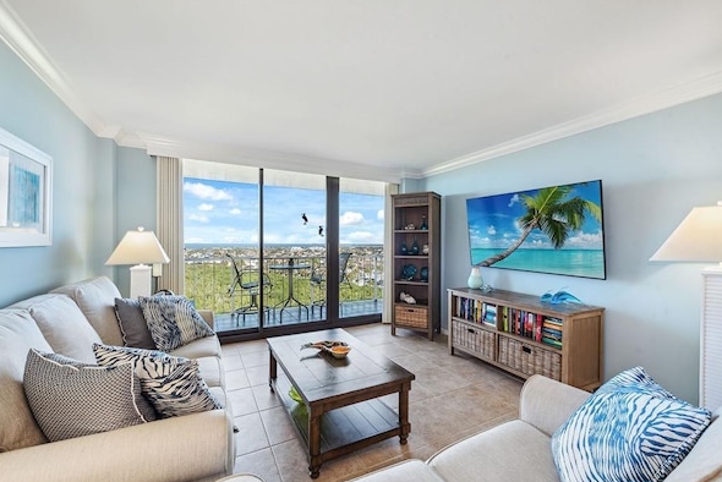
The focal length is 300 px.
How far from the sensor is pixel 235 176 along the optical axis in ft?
12.9

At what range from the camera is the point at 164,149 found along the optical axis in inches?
134

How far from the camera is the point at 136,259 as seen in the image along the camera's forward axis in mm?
2698

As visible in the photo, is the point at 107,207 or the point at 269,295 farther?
the point at 269,295

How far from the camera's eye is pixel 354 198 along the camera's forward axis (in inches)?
184

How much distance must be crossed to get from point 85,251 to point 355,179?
314 centimetres

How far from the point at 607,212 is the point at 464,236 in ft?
5.44

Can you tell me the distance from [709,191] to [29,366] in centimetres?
368

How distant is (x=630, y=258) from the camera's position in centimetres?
239

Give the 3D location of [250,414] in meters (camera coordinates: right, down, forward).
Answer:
(-0.82, 1.29, 2.26)

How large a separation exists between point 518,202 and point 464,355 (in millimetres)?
1802

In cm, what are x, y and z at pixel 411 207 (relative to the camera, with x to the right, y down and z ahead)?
(76, -50, 450)

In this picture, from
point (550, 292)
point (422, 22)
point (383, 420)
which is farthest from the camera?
point (550, 292)

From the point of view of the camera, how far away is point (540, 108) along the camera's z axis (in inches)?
97.6

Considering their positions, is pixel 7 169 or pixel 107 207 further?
pixel 107 207

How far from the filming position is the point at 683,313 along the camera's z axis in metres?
2.11

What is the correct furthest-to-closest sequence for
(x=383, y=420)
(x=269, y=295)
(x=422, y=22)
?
1. (x=269, y=295)
2. (x=383, y=420)
3. (x=422, y=22)

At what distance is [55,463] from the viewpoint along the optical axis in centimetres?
91

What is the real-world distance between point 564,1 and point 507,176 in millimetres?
2177

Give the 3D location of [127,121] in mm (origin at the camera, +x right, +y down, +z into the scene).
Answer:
(-2189, -1119, 2920)

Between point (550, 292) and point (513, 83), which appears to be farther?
point (550, 292)

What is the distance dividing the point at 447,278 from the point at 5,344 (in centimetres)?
409

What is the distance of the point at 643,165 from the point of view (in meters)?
2.32
